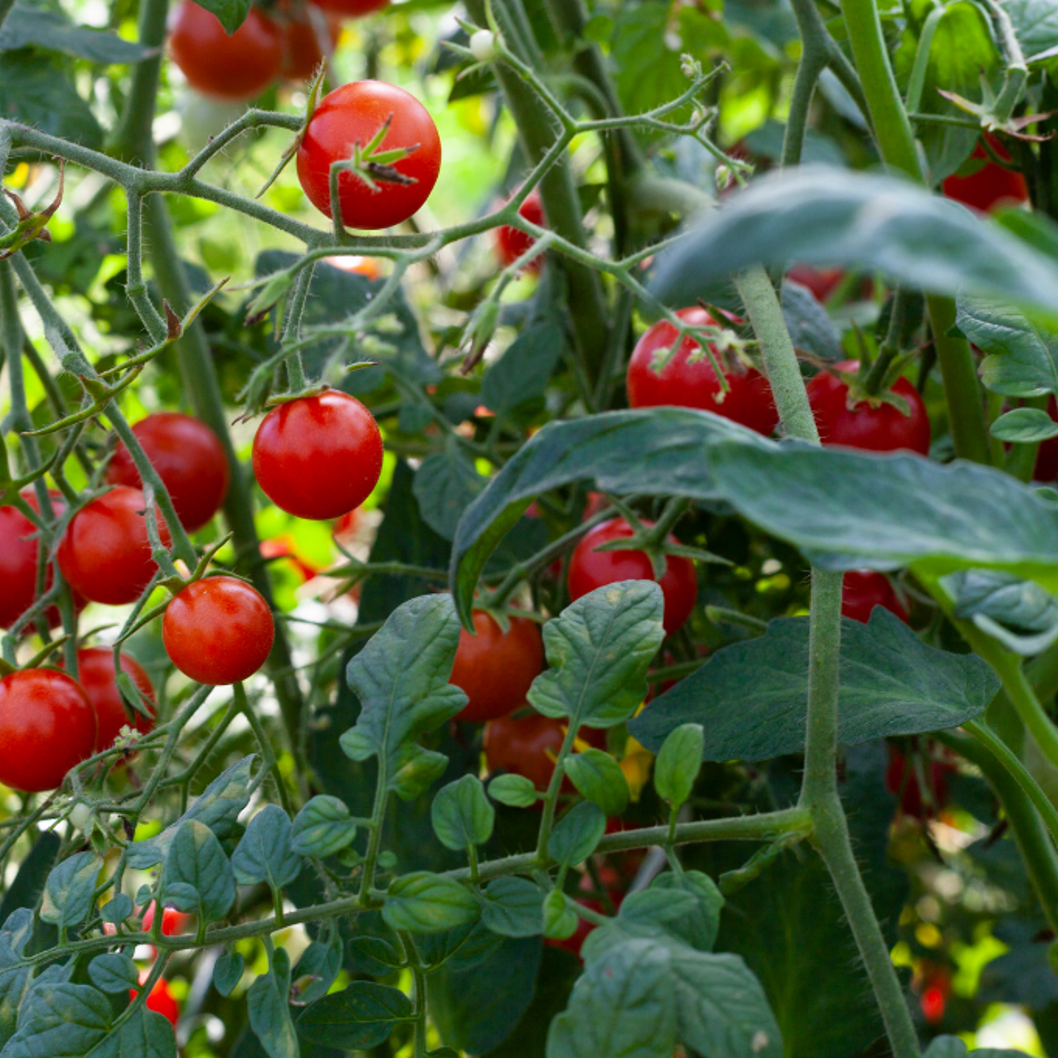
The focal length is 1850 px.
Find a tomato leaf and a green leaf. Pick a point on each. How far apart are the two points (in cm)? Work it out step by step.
Tomato leaf: pixel (777, 690), depth ≈ 36.6 cm
Green leaf: pixel (903, 515), depth ≈ 27.3 cm
Difference across the image ≈ 3.9 cm
Depth difference = 36.6 - 27.3 = 9.3 cm
Straight-line distance = sqrt(difference across the image^2 + depth difference^2) = sqrt(3.9^2 + 9.3^2) = 10.1 cm
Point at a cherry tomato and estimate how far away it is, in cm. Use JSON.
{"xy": [358, 131], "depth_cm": 36.2}
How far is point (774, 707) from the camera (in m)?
0.363
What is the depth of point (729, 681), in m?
0.369
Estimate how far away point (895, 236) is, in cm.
23.3
